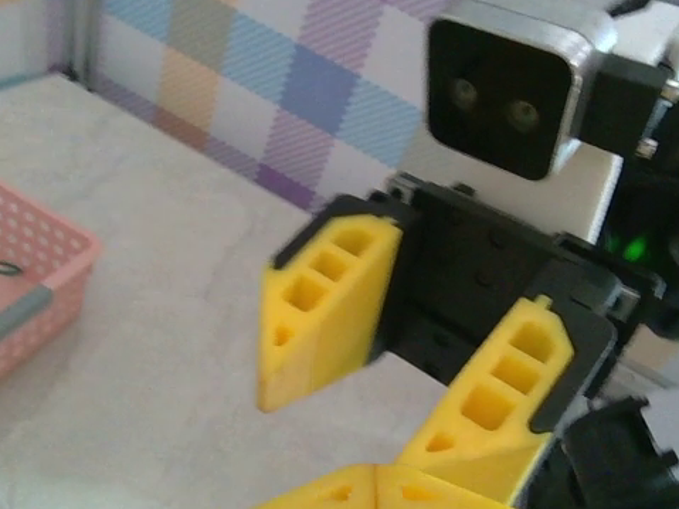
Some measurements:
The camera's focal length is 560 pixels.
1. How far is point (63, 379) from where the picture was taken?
43.8 cm
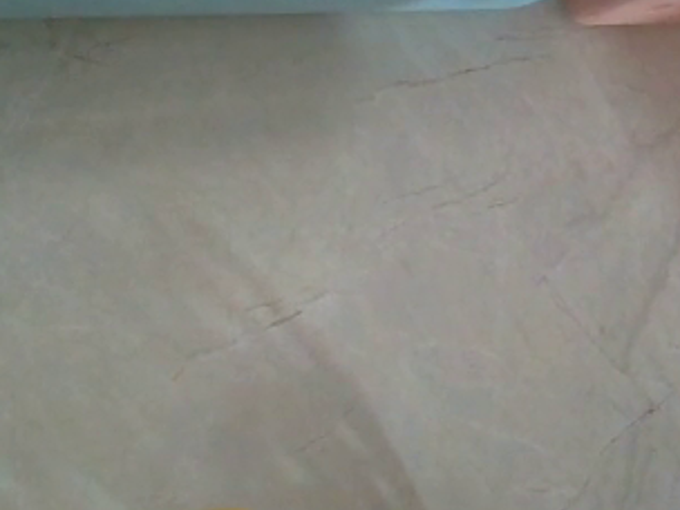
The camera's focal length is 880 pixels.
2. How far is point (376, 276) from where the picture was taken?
20.7 cm
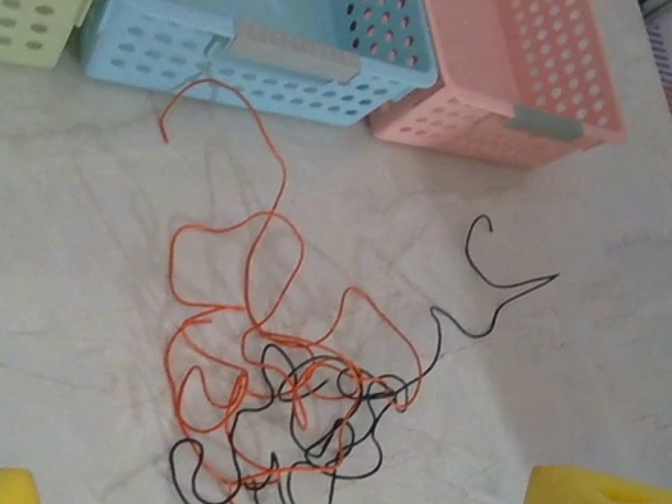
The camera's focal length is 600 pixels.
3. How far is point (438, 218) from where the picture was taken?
46.9 cm
